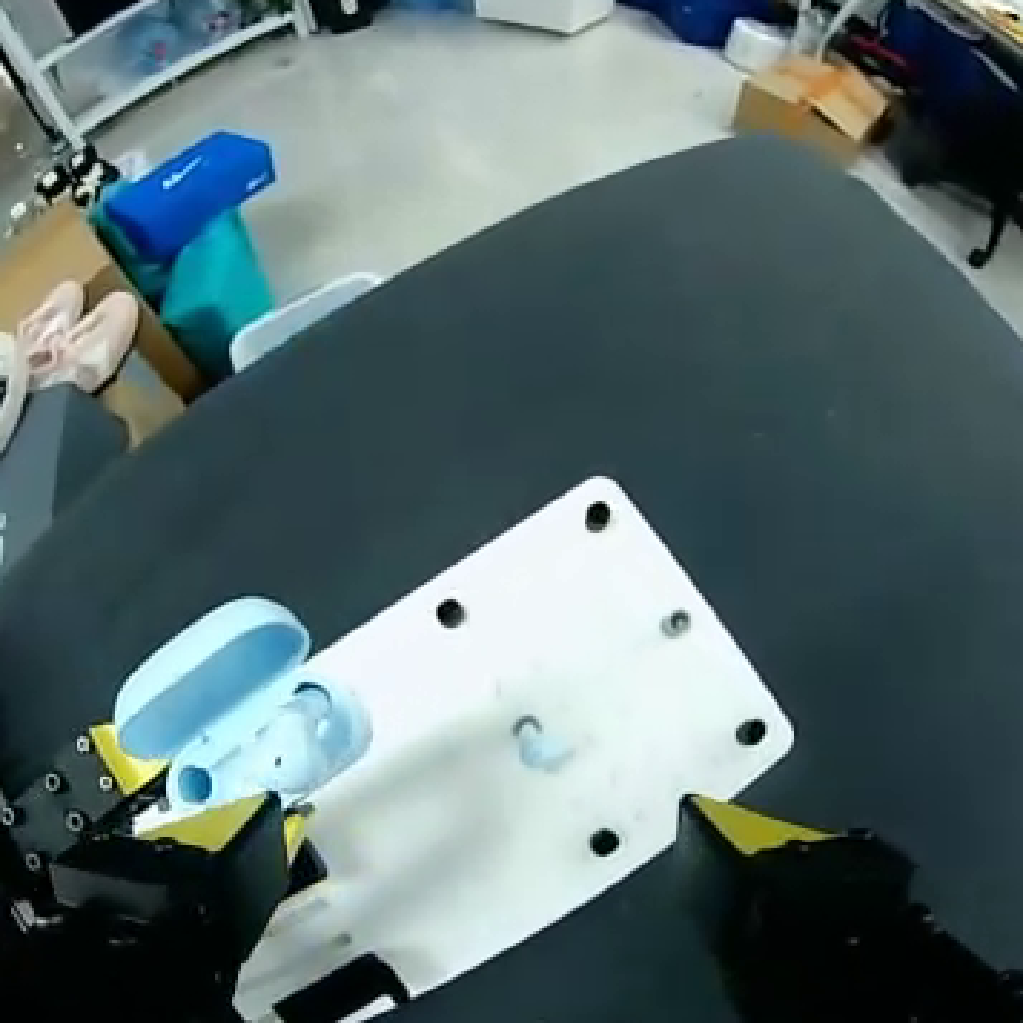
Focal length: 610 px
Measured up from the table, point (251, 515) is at 0 mm.
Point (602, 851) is 17 mm above the table.
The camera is 274 mm above the table.
